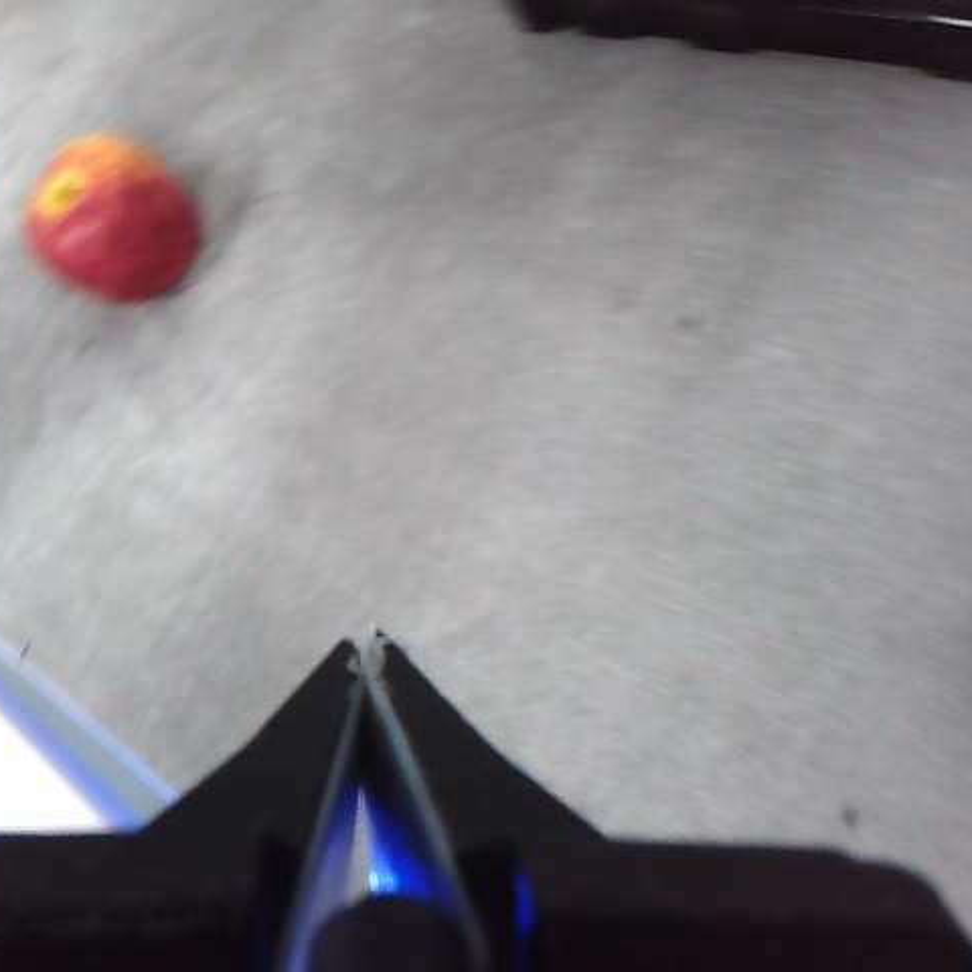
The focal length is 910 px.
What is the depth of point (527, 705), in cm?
31.9
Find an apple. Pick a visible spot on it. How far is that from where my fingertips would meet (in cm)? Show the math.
Where the fingertips would meet: pixel (375, 659), depth: about 13.4 cm
Apple: pixel (112, 215), depth: about 40.2 cm
Ahead = object depth - fingertip depth = 40.2 - 13.4 = 26.8 cm
Right of the fingertips: about -11.6 cm
Down from the fingertips: about -14.4 cm
Total distance = sqrt(ahead^2 + right^2 + down^2) = sqrt(26.8^2 + (-11.6)^2 + (-14.4)^2) = 32.6 cm
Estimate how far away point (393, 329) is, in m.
0.386
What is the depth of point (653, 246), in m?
0.341
